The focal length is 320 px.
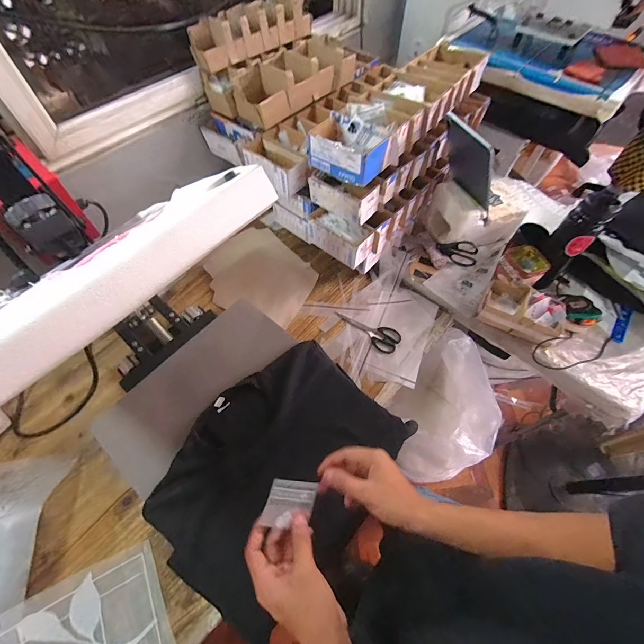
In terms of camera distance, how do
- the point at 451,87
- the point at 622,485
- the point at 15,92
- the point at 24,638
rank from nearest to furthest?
the point at 24,638, the point at 15,92, the point at 451,87, the point at 622,485

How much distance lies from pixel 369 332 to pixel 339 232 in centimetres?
26.1

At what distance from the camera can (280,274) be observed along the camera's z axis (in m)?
0.904

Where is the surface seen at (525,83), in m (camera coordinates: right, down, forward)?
(0.652, -0.765, 1.015)

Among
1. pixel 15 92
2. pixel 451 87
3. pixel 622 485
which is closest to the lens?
pixel 15 92

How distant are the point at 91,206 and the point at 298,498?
773 millimetres

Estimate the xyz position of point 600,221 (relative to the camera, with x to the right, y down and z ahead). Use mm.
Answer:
(602, -217, 684)

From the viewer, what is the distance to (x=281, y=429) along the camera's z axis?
1.929 ft

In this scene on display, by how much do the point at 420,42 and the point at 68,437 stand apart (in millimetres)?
1713

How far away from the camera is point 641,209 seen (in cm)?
78.1

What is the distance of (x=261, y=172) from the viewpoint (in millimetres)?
349

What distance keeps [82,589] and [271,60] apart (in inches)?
48.45

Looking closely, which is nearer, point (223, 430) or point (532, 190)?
point (223, 430)

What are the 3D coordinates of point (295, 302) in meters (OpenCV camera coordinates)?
(-0.073, -0.054, 0.863)

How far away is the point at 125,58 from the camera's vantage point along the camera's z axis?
1.086 meters

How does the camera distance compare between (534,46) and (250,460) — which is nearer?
(250,460)

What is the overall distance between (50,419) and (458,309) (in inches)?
39.76

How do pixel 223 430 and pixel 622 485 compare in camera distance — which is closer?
pixel 223 430

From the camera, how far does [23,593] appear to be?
0.536m

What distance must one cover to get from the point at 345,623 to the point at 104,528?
53.5cm

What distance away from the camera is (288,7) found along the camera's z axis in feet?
2.694

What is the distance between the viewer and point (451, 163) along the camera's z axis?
2.894 ft

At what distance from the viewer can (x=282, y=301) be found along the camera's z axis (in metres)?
0.862
